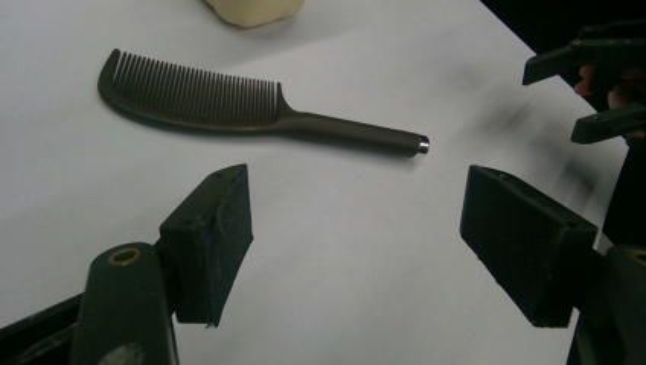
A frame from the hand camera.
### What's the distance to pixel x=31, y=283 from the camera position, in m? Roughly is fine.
0.14 metres

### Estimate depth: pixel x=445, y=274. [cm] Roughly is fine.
22 centimetres

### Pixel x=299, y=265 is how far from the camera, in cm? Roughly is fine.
19 centimetres

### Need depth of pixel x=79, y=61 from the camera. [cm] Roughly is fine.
19 centimetres

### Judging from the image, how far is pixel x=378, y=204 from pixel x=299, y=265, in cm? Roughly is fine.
7 centimetres

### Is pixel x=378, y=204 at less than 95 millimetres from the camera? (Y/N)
N

